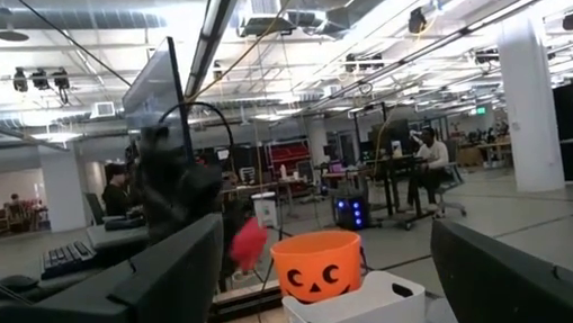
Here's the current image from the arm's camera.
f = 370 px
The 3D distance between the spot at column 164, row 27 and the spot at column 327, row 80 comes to 2.58 m.
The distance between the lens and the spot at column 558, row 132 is 5.10 m.
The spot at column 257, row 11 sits 3.82 m from the camera.
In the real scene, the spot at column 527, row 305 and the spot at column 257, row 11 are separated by 4.08 m, point to point.
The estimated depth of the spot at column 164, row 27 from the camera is 4.00 m.
